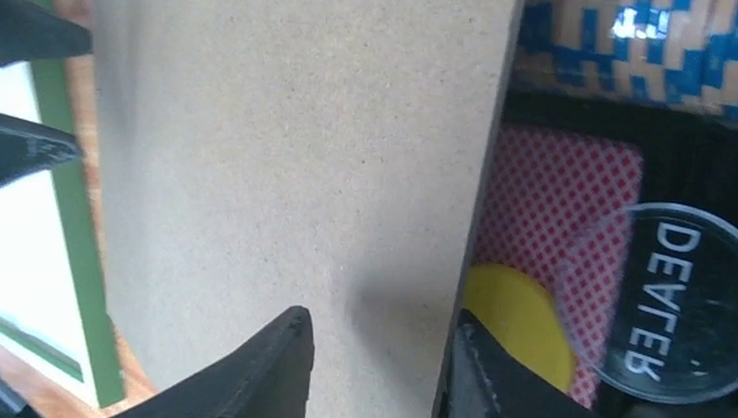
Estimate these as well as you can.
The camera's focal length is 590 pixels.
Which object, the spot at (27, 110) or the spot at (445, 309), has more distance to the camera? the spot at (27, 110)
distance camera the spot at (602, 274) 5.7 inches
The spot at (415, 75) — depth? 5.5 inches
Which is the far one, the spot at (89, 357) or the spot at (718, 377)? the spot at (89, 357)
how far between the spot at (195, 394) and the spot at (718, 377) 4.7 inches
